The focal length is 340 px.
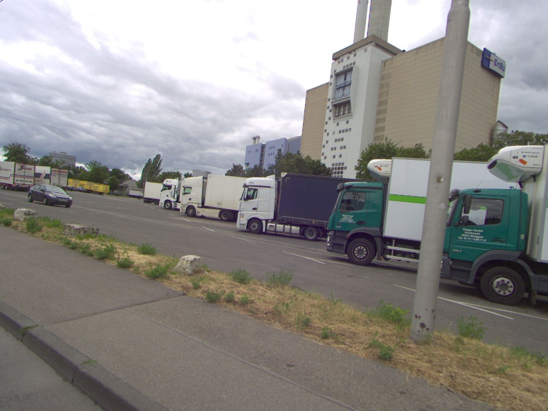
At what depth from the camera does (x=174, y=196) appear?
41.9 meters

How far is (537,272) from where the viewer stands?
8.33 meters

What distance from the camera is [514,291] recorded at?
790 cm

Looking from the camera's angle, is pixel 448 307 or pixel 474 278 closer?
pixel 448 307

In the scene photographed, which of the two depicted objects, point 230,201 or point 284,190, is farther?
point 230,201

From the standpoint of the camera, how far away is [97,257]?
6.40 m

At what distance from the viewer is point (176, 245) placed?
10.9 metres

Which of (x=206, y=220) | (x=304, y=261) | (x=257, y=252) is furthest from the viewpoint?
(x=206, y=220)

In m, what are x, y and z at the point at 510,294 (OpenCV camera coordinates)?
(5.44, 1.98, 7.93)

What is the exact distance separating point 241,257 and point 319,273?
2.62 metres

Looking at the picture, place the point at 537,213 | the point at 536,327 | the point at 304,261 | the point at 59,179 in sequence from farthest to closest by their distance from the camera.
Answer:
the point at 59,179 > the point at 304,261 > the point at 537,213 > the point at 536,327

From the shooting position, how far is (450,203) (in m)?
3.82

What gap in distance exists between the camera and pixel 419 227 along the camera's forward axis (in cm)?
1201

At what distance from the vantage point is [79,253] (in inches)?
265

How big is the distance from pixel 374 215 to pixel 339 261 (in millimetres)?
2097

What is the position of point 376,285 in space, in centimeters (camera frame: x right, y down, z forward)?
(251, 190, 835)

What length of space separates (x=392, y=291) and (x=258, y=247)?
24.5 ft

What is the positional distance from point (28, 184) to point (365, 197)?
51.8 metres

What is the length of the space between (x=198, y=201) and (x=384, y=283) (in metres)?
25.2

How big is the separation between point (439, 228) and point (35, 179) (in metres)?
58.3

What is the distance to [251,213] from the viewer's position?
22.2 m

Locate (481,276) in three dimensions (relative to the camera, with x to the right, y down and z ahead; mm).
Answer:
(5312, 1747, 8811)

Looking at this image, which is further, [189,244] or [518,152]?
[189,244]
